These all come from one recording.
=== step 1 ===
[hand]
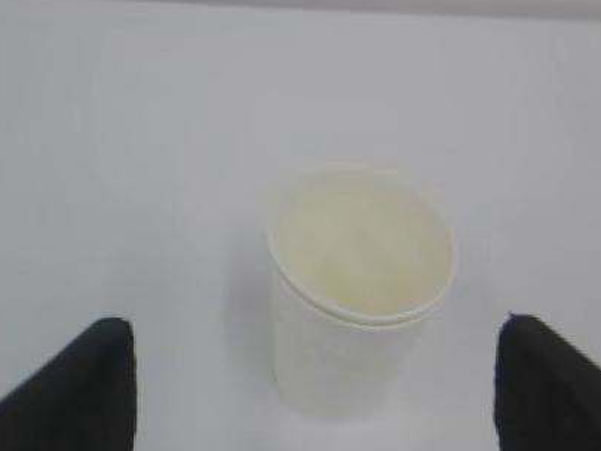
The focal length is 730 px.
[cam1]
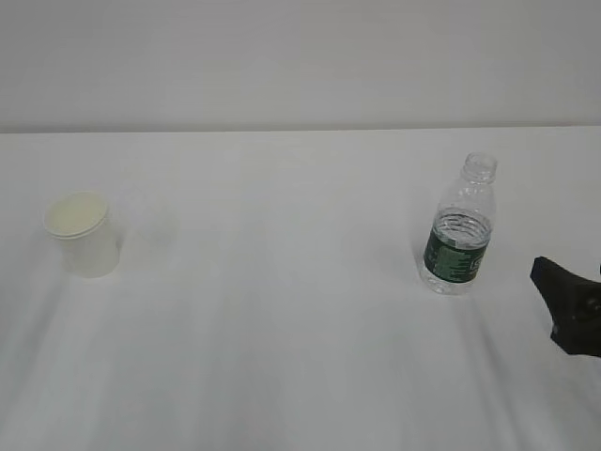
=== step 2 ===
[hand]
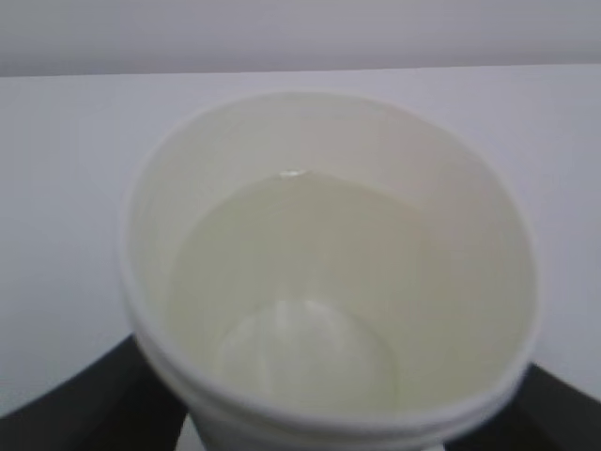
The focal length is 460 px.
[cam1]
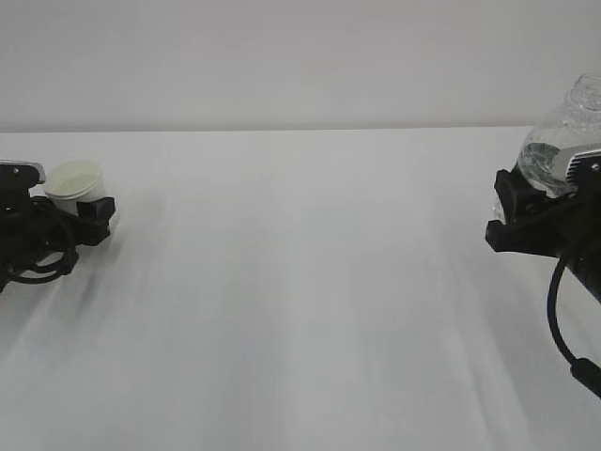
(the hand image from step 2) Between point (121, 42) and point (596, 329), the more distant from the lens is point (121, 42).
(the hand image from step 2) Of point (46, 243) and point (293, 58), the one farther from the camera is point (293, 58).
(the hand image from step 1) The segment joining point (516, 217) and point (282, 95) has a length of 0.158 m.
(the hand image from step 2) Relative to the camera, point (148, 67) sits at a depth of 0.309 m.
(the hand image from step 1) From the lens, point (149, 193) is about 0.381 m away.
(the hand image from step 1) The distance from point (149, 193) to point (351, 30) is 0.206 m.
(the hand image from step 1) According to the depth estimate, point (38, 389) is 0.094 m from the camera.
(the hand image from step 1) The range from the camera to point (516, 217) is 0.394 m.
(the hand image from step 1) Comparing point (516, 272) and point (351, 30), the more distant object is point (351, 30).
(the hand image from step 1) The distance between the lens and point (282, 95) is 0.448 m.
